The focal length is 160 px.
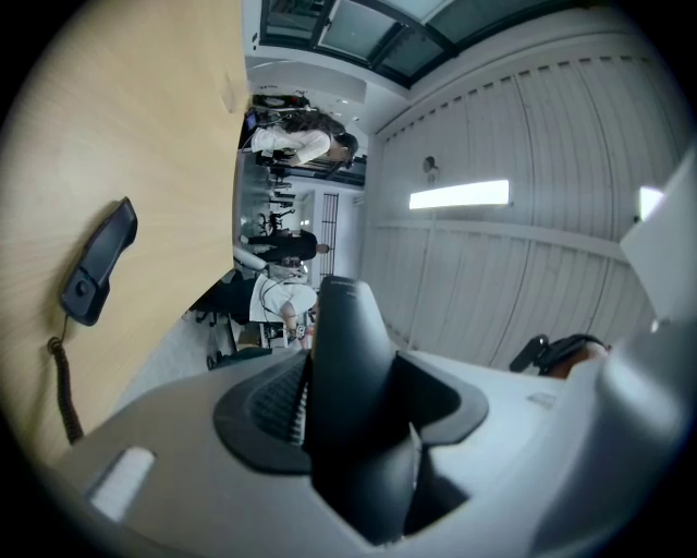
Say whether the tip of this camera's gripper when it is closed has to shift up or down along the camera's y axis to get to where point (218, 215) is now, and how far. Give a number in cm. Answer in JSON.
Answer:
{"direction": "up", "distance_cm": 29.5}

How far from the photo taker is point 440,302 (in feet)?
6.021

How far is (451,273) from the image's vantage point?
1.699 meters

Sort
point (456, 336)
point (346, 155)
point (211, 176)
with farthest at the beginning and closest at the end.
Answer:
point (456, 336) → point (346, 155) → point (211, 176)

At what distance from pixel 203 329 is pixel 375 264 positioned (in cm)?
291.9

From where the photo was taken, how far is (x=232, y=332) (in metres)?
2.263

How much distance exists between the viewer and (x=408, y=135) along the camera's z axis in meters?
2.112

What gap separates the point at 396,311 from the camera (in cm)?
261.9

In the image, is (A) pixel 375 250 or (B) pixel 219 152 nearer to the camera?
(B) pixel 219 152

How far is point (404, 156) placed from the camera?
89.11 inches

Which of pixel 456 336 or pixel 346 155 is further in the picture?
pixel 456 336

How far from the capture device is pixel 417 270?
7.196 ft

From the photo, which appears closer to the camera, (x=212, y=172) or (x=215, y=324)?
(x=212, y=172)

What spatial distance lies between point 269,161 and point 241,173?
4.507ft

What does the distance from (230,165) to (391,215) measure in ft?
8.182

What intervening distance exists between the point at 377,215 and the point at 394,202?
0.524m

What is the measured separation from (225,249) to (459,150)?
2.364 meters

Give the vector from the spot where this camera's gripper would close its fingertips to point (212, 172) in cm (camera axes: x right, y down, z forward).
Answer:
(-51.3, -42.0, 33.1)

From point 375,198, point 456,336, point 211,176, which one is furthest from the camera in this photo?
point 375,198

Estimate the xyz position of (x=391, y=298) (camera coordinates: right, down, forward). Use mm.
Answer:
(699, 438, 2754)

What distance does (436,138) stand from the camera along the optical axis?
1.673 meters

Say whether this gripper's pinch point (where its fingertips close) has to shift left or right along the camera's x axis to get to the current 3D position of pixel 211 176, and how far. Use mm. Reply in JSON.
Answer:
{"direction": "left", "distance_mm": 514}

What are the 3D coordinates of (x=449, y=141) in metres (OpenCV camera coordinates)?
(1.200, -1.605, 1.506)

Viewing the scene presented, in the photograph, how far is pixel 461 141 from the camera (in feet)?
4.476

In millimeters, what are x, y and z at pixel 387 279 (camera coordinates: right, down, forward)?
(643, 123, 2862)

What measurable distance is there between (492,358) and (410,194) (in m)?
2.319

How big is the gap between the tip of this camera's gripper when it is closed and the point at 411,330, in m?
2.446
